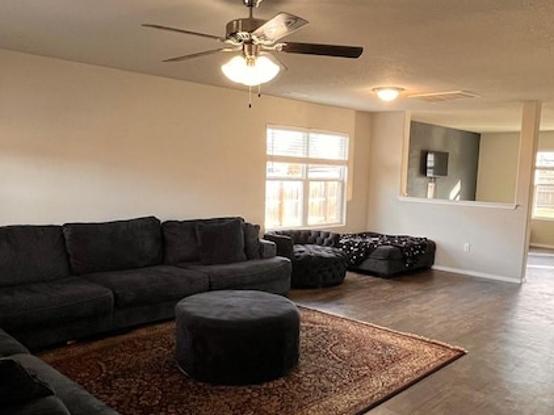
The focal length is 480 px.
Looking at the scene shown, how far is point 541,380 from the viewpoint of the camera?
3.29 m

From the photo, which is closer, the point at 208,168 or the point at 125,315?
the point at 125,315

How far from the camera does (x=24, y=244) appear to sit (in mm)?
4123

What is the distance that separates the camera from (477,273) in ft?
22.6

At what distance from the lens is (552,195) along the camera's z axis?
9.86 meters

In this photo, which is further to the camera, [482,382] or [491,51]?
[491,51]

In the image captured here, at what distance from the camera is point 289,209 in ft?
23.1

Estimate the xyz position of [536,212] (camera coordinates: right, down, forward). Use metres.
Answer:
(5.43, 0.11, 9.99)

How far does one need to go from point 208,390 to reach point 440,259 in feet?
17.1

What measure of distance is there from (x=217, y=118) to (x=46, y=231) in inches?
95.8

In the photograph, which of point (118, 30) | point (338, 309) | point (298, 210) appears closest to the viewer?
point (118, 30)

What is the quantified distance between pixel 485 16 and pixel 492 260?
4526mm

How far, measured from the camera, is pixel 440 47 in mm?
3812

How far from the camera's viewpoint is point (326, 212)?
301 inches

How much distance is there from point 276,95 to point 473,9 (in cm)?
368

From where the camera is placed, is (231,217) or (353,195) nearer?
(231,217)

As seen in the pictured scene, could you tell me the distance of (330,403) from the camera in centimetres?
287

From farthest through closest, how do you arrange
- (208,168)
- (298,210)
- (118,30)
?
(298,210)
(208,168)
(118,30)

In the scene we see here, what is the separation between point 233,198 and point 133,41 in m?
2.63

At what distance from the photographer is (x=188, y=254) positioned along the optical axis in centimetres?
513

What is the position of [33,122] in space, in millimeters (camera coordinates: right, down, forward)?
(-2208, -760, 4458)

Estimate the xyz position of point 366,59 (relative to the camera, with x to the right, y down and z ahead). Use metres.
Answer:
(0.79, -1.28, 4.26)

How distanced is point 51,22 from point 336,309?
3.54 m
